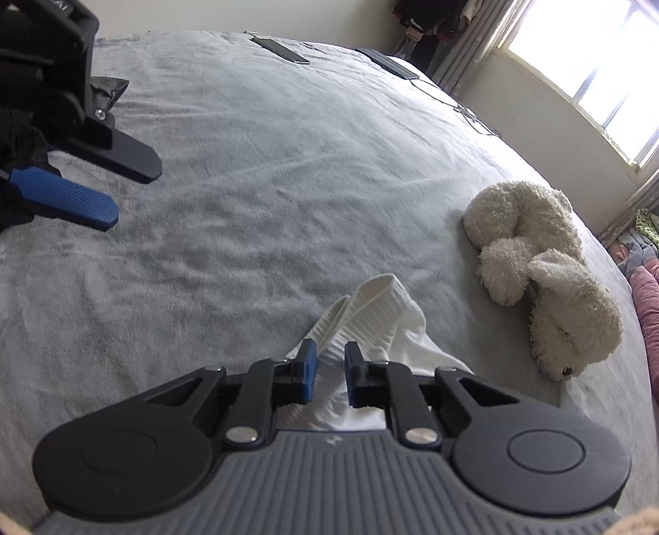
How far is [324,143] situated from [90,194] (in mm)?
303

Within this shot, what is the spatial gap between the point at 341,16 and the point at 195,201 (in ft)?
6.266

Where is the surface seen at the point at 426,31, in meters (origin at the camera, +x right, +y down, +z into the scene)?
(0.640, -1.624, 1.506)

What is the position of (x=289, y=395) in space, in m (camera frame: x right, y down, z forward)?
(-0.012, 0.037, 0.087)

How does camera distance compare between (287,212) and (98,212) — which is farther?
(287,212)

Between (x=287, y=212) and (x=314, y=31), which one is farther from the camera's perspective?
(x=314, y=31)

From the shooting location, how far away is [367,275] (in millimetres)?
243

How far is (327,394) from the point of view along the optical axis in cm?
14.3

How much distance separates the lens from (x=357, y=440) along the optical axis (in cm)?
5.5

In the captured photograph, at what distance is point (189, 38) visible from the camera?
470 millimetres

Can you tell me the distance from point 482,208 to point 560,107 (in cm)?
209.6

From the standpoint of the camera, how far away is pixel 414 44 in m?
1.729

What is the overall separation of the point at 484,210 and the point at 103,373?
0.409 metres

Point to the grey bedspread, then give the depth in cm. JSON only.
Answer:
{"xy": [255, 173], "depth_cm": 27.1}

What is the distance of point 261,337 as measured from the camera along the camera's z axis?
0.175 metres

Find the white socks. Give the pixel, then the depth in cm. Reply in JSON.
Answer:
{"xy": [371, 313], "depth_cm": 17.5}

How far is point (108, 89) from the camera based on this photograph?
0.217 meters

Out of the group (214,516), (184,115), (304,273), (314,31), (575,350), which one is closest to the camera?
(214,516)

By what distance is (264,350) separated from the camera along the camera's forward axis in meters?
0.171
